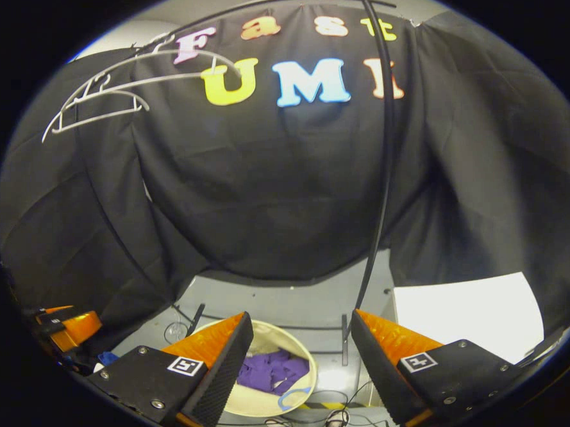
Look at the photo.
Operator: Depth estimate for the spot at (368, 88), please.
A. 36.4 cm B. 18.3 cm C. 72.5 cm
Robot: C
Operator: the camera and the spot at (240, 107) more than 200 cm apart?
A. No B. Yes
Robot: A
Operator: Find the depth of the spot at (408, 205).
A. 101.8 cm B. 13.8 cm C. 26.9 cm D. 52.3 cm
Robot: A
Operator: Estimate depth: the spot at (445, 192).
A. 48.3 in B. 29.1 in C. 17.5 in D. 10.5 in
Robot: B
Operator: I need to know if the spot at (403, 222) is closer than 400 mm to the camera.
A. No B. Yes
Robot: A
